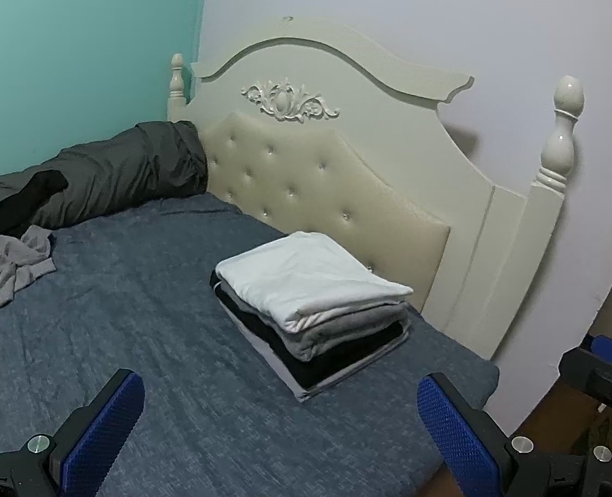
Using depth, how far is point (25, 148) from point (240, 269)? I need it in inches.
It comes to 42.4 inches.
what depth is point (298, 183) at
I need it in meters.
The camera is 0.891 meters from point (298, 183).
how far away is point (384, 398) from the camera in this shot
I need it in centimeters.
The depth is 50.2 centimeters.
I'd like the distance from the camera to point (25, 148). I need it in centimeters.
Roughly 91.9 centimeters from the viewpoint.
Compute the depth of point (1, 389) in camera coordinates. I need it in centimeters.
Estimated at 37.5 centimeters.
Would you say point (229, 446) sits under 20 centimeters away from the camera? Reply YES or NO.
NO
